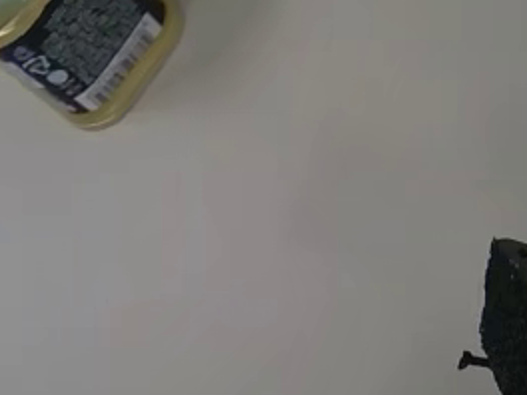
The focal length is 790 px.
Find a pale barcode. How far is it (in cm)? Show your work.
Position in the image: (118, 68)
Endpoints: (86, 106), (157, 20)
Size in the image = sqrt((157 - 86)**2 + (106 - 20)**2) = 112 px
Real size ~ 3.6 cm
Depth = focal length * real size / size in the image = 790 * 3.6 / 112 = 25.4 cm
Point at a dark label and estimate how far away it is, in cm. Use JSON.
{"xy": [68, 34], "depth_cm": 23.4}
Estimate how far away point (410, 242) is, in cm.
20.1
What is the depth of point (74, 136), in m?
0.272
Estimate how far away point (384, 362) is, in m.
0.194
